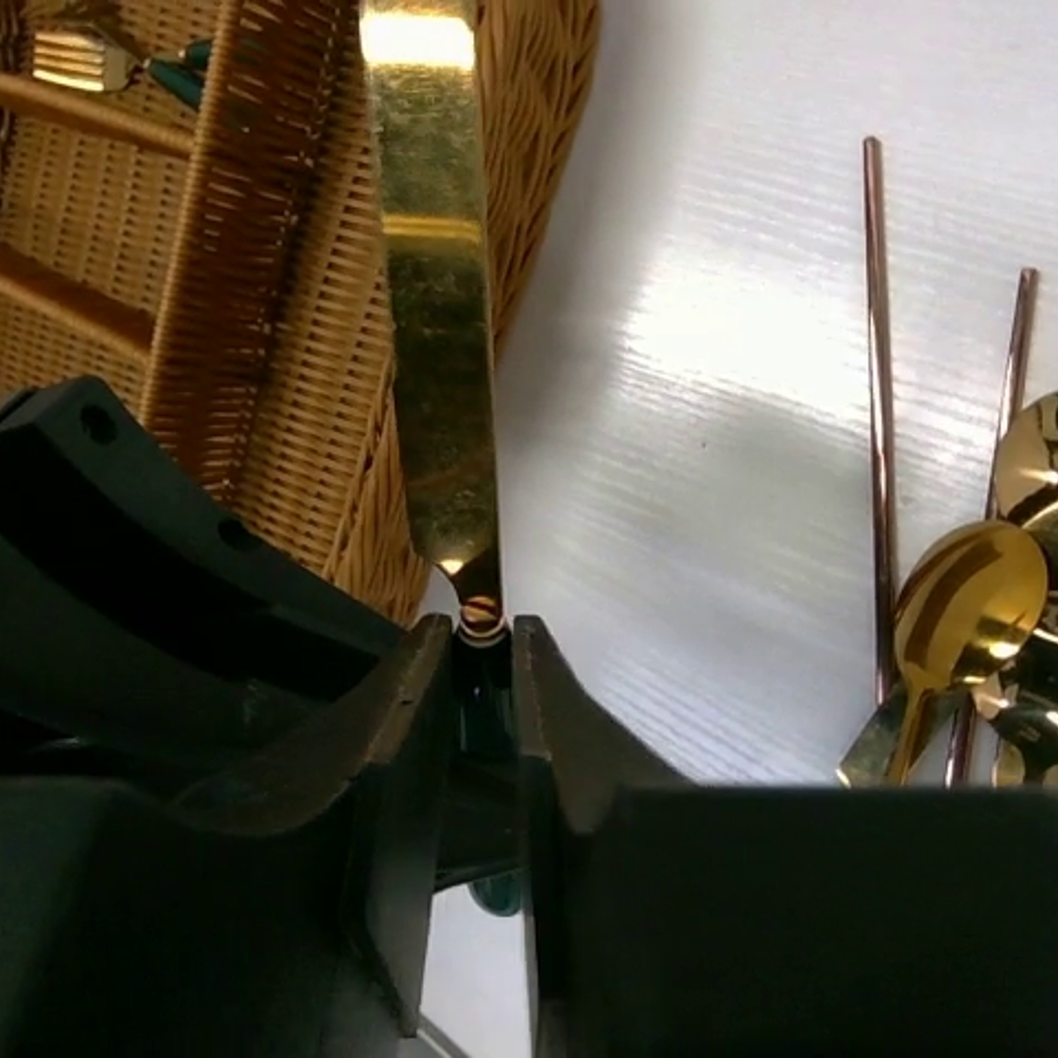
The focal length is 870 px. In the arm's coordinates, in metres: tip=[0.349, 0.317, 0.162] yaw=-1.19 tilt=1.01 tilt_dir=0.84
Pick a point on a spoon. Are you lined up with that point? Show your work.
Spoon: at (973, 596)
Where the gripper would land if it went straight down: (768, 581)
Offset right in the image ≈ 0.058 m
Offset up in the image ≈ -0.001 m
Image right, in the arm's axes = (cos(yaw), sin(yaw)) = (cos(-1.19), sin(-1.19)) = (0.372, -0.928)
Image up, in the arm's axes = (-sin(yaw), cos(yaw)) = (0.928, 0.372)
Move = offset right · image right + offset up · image up = 0.058 · (0.372, -0.928) + (-0.001) · (0.928, 0.372) = (0.021, -0.054) m
New position = tip + move = (0.349, 0.317) + (0.021, -0.054) = (0.370, 0.263) m
Distance to move = √(0.021² + (-0.054)²) = 0.058 m
Lined up (within 0.02 m)? 0.058 ≥ 0.02, so no
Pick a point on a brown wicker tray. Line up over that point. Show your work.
Brown wicker tray: at (146, 243)
Where the gripper would land if it went straight down: (768, 581)
Offset right in the image ≈ -0.305 m
Offset up in the image ≈ 0.153 m
Image right, in the arm's axes = (cos(yaw), sin(yaw)) = (cos(-1.19), sin(-1.19)) = (0.372, -0.928)
Image up, in the arm's axes = (-sin(yaw), cos(yaw)) = (0.928, 0.372)
Move = offset right · image right + offset up · image up = -0.305 · (0.372, -0.928) + 0.153 · (0.928, 0.372) = (0.029, 0.340) m
New position = tip + move = (0.349, 0.317) + (0.029, 0.340) = (0.378, 0.657) m
Distance to move = √(0.029² + 0.340²) = 0.341 m
Already lined up (within 0.02 m)? 0.341 ≥ 0.02, so no
